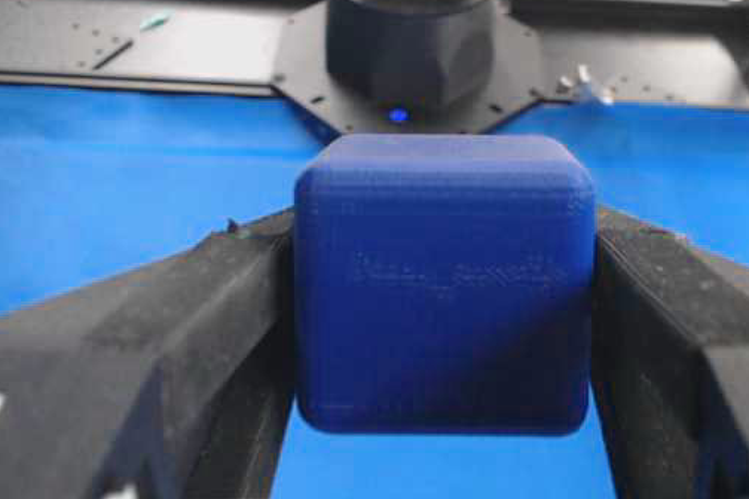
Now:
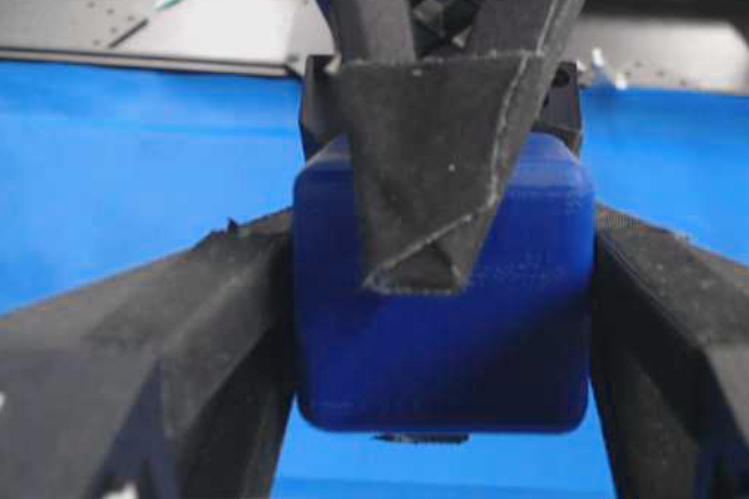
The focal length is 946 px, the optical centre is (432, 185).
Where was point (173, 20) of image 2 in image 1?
[159, 40]
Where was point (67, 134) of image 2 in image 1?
[53, 157]
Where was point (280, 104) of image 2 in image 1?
[267, 125]
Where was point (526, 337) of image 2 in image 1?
moved
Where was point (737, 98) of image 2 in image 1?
[724, 112]
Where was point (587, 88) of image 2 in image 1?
[574, 104]
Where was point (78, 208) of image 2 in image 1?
[64, 232]
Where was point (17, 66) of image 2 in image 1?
[1, 89]
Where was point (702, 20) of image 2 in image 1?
[687, 34]
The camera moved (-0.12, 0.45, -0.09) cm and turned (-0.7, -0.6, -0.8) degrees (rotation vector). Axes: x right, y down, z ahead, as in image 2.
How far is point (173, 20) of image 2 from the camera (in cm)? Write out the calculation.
In image 1: (159, 40)
Lens distortion: small
Without the rotation = (159, 40) rotated by (0.7, 0.6, 0.8) degrees = (171, 25)
Shift in y = 25 - 20 = 5 px, too small to triangulate
Depth by eye ≈ 75.1 cm
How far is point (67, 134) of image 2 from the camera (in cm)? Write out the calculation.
In image 1: (53, 157)
Lens distortion: small
Without the rotation = (53, 157) rotated by (0.7, 0.6, 0.8) degrees = (65, 140)
Shift in y = 140 - 134 = 6 px, too small to triangulate
Depth by eye ≈ 63.7 cm
